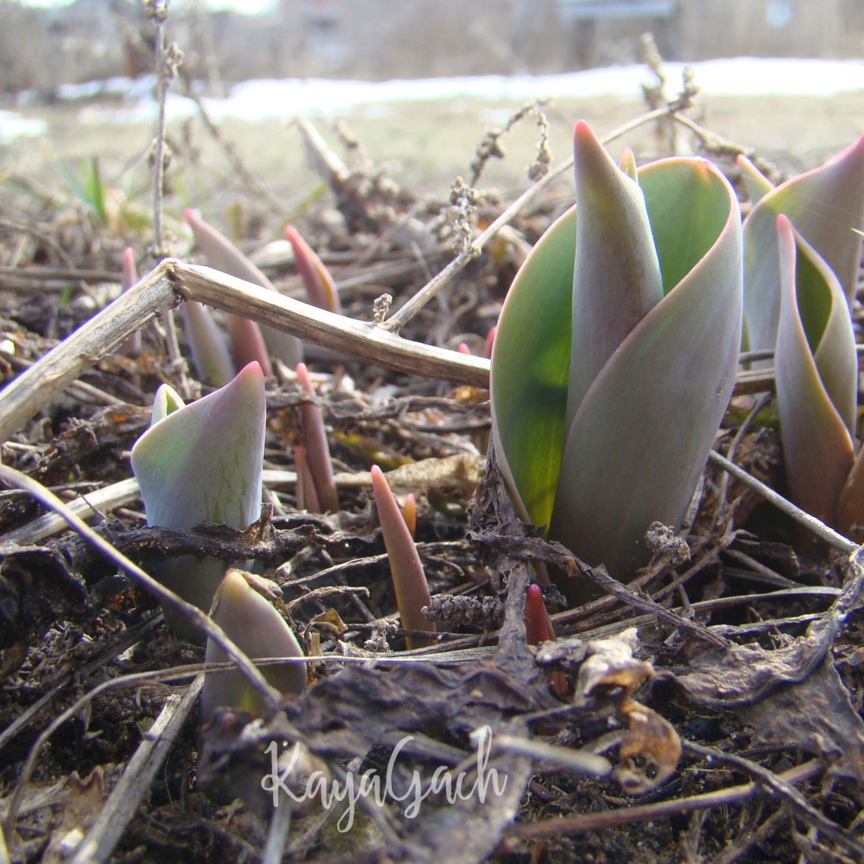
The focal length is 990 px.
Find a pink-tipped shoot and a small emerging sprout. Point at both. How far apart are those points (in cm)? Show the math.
Pink-tipped shoot: at (403, 562), depth ~ 18.8 cm
Small emerging sprout: at (835, 398), depth ~ 22.7 cm
Offset across the image ~ 9.8 cm
Depth offset = 22.7 - 18.8 = 3.9 cm
Total distance = sqrt(offset across the image**2 + depth offset**2) = sqrt(9.8**2 + 3.9**2) = 10.5 cm
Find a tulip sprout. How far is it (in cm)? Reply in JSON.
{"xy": [621, 353], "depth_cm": 17.7}
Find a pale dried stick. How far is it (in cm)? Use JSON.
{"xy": [324, 325], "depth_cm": 19.8}
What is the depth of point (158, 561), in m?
0.191
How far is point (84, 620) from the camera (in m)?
0.186
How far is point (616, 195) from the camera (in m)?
0.175
